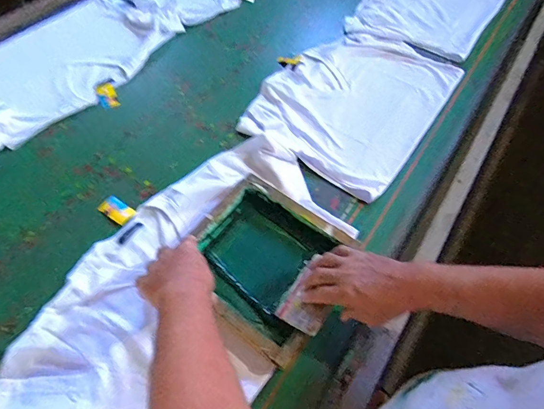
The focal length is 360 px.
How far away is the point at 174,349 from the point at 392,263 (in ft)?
1.036

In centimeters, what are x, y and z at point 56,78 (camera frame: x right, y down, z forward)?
(-54.2, -32.1, 93.2)

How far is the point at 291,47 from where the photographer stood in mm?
996

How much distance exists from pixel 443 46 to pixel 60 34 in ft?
3.582

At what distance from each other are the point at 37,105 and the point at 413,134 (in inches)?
35.28

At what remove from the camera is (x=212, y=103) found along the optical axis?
0.882m

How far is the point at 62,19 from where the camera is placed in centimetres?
107.3

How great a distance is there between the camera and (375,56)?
951 mm

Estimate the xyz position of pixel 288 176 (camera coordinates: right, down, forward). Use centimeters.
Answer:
(3.5, -5.9, 74.3)

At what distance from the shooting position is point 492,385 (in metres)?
0.390

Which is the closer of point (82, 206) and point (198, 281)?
point (198, 281)

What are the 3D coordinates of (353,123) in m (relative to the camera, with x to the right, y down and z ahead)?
(0.197, -0.195, 0.841)

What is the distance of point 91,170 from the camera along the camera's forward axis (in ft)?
2.585

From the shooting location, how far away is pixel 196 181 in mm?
751

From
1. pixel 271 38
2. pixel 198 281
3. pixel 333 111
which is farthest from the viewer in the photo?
pixel 271 38

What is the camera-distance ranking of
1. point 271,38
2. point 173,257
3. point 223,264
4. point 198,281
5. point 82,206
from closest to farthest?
point 198,281
point 173,257
point 223,264
point 82,206
point 271,38

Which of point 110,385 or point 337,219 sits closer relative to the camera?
point 110,385

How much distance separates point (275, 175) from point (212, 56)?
0.460m

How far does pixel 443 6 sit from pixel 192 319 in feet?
3.925

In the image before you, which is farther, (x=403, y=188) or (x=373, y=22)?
(x=373, y=22)

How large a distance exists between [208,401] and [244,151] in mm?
539

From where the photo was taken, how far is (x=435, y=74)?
92.0 cm

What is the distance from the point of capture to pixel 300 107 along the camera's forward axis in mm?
858
